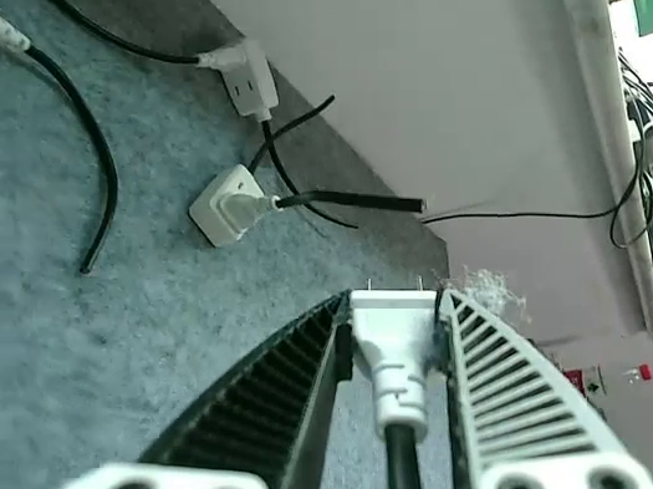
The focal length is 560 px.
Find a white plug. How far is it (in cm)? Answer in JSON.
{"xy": [241, 61], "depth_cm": 39.0}
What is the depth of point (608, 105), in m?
0.486
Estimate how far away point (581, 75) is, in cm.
49.3
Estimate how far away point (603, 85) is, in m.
0.465
